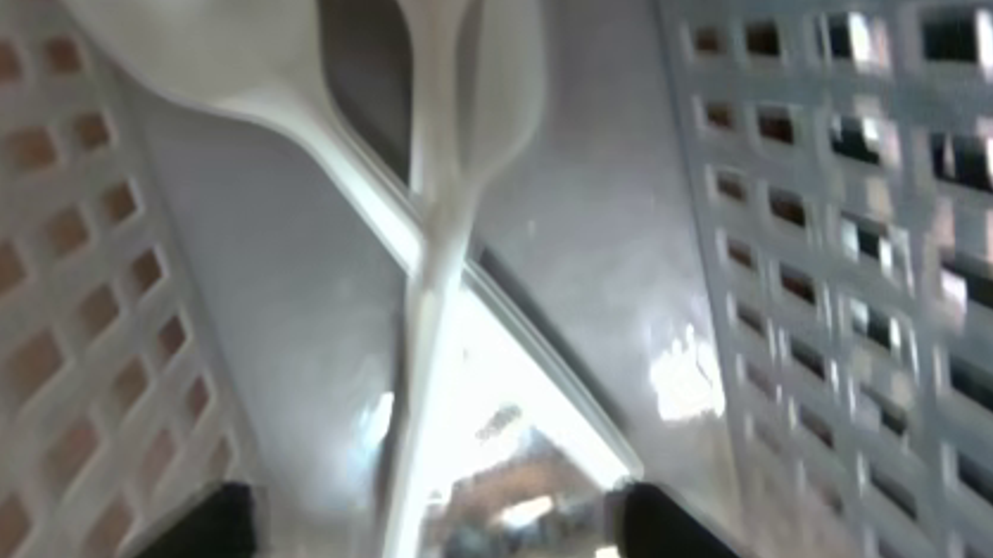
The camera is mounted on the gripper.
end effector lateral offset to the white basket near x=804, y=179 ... 6 cm to the right
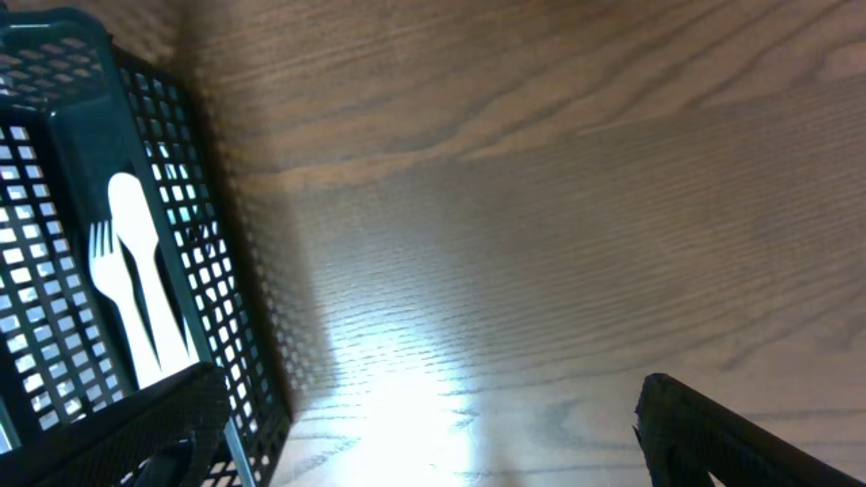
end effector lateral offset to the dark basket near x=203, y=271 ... 13 cm to the left
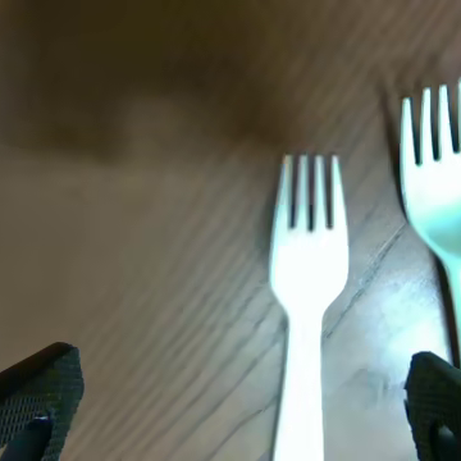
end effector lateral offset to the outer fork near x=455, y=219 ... 7 cm to the right
